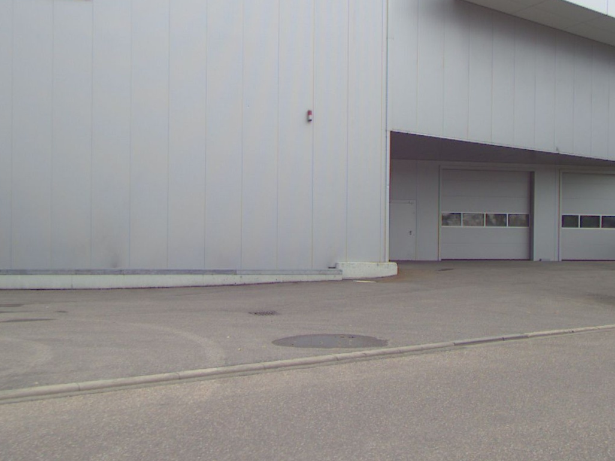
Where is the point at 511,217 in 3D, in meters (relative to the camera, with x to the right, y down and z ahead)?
(8.93, -0.55, 26.69)

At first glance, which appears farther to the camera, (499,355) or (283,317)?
(283,317)

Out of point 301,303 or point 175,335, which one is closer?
point 175,335

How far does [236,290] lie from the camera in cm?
1328

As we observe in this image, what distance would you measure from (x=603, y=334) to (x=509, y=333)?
1437 millimetres

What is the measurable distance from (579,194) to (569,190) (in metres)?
0.49

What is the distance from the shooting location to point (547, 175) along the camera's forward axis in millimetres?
24909

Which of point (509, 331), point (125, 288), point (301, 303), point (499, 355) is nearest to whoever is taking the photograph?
point (499, 355)

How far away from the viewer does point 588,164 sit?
25326 millimetres

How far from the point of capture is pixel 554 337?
8661 millimetres

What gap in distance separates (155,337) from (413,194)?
682 inches

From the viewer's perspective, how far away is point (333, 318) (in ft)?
31.5

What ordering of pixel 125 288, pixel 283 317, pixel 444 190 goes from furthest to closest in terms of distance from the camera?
1. pixel 444 190
2. pixel 125 288
3. pixel 283 317

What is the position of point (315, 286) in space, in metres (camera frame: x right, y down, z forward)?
(0.17, 1.26, 13.83)

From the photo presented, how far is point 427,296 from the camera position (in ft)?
39.6

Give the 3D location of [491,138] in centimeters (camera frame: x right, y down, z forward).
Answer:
(597, -290, 1969)

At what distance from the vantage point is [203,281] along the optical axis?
49.7 ft

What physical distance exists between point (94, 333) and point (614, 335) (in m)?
7.40

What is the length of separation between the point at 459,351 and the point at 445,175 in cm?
1743

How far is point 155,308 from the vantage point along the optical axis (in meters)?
10.4

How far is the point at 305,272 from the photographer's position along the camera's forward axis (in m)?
15.9

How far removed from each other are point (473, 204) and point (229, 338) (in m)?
18.7

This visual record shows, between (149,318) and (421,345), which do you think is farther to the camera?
(149,318)
